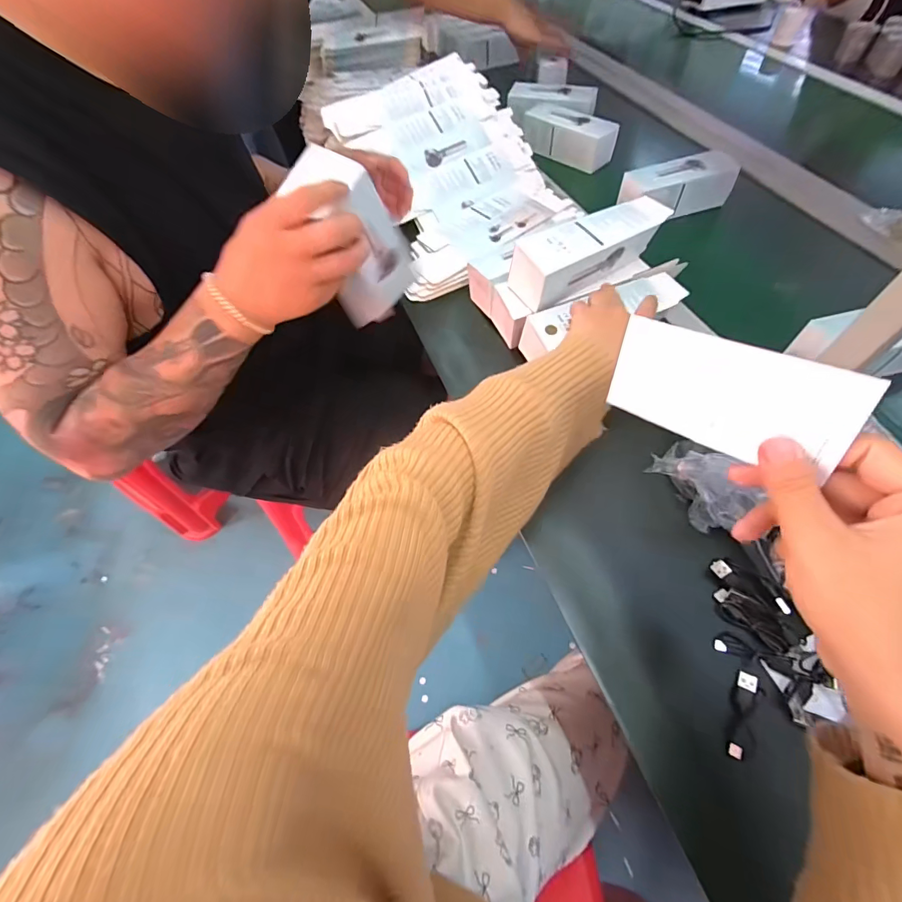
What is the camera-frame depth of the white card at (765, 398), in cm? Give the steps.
Edges: (615, 366), (862, 430)
True size across the line of sight ~ 13.9 cm
Size in the image = sqrt((862 - 615)**2 + (430 - 366)**2) = 255 px
Focal length ~ 420 px
Distance from the camera = focal length * true size / size in the image = 420 * 13.9 / 255 = 22.9 cm
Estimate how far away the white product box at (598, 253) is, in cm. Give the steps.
Edges: (507, 279), (671, 213)
True size across the line of sight ~ 21.0 cm
Size in the image = sqrt((671 - 507)**2 + (279 - 213)**2) = 177 px
Distance from the camera = focal length * true size / size in the image = 420 * 21.0 / 177 = 49.8 cm
